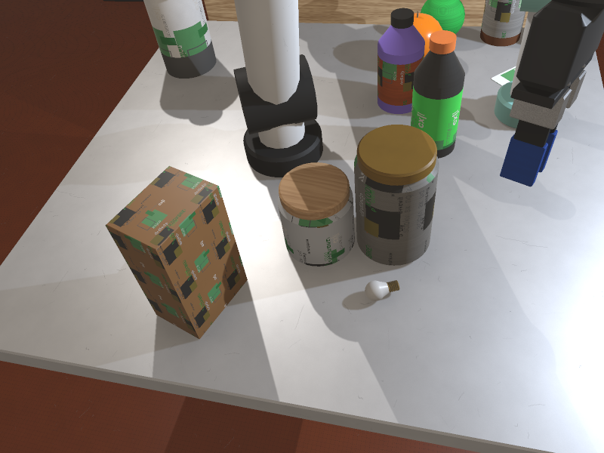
How far away from the viewer does pixel x=326, y=171 sit?
a) 23 inches
b) 13 inches
c) 78 inches
d) 42 inches
Answer: a
What's the z-distance of the bottle at pixel x=399, y=62 from the camera?
a) 29 inches
b) 15 inches
Answer: a
How far does the ball at pixel x=446, y=13 sit from the bottle at pixel x=399, y=62?
a) 5 inches
b) 11 inches
c) 4 inches
d) 8 inches
Answer: d
Please compute the straight-line distance between pixel x=55, y=318 and the jar at pixel x=316, y=214.
a) 9 inches
b) 13 inches
Answer: b
From where this photo was taken, how far away is the jar at pixel x=316, y=214?
a) 22 inches
b) 12 inches
Answer: a
Seen from the camera, which is farther off, pixel x=37, y=429 or the ball at pixel x=446, y=13?
a) pixel x=37, y=429
b) the ball at pixel x=446, y=13
Answer: a
